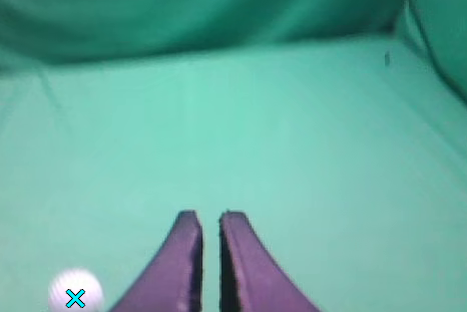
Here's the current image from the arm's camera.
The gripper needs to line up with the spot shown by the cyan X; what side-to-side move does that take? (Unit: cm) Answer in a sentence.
In the left-right direction, the spot shown by the cyan X is displaced from the claw by 9.1 cm left.
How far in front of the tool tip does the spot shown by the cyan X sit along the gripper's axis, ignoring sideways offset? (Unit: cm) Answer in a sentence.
Only counting the approach direction, the spot shown by the cyan X is forward of the fingertip plane by 16.9 cm.
